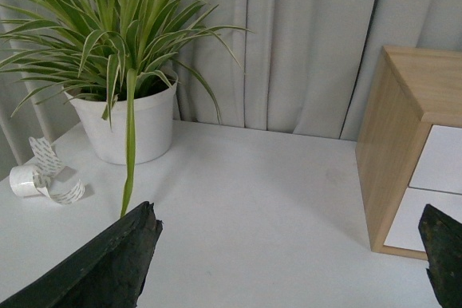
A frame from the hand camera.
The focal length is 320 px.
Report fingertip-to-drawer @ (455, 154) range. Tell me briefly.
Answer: Distance from the fingertips to the drawer @ (455, 154): 299 mm.
